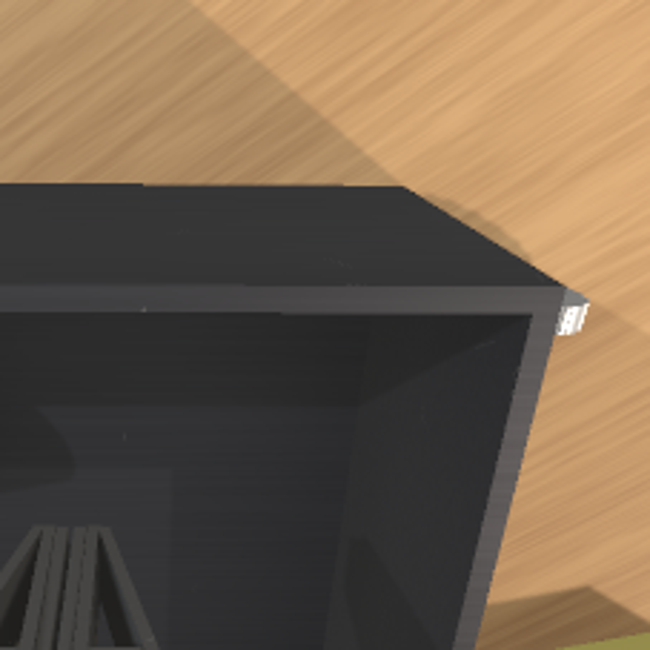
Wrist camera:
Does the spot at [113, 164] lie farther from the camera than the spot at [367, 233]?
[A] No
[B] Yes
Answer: [B] Yes
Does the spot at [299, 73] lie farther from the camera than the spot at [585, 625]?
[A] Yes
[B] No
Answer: [B] No
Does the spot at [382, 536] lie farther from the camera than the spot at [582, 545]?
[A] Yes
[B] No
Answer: [B] No
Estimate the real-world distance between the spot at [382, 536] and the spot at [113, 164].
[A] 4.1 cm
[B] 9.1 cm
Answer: [B] 9.1 cm
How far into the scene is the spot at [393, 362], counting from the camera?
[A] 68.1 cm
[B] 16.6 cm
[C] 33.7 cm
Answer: [B] 16.6 cm
